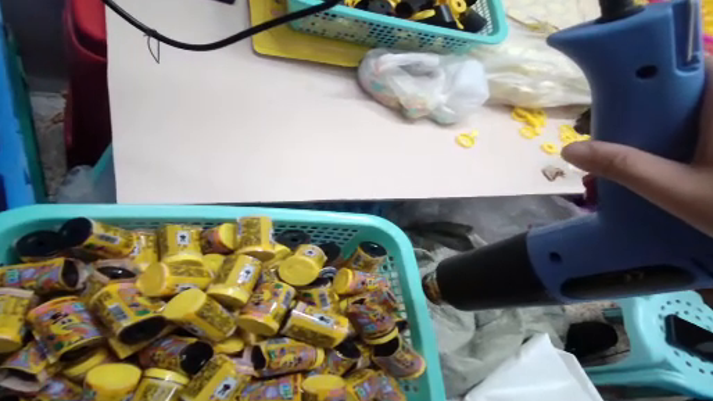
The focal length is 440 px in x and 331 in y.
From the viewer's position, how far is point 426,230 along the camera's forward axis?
83.3 centimetres

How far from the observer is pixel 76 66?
2.047 ft

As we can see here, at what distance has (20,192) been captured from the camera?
1.273ft

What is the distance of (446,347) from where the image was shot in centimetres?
56.7

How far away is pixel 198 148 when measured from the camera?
52.3cm

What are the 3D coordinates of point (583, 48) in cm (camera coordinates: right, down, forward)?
(9.1, -8.0, 18.4)

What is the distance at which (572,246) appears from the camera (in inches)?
10.19

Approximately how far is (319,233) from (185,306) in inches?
6.62

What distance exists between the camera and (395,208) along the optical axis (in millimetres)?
882

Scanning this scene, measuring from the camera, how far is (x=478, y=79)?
0.687 meters

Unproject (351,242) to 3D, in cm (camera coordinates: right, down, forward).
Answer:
(-0.6, 5.7, 43.4)

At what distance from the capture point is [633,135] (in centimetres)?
20.1

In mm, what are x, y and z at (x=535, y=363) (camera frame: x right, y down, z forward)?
(273, 331, 664)
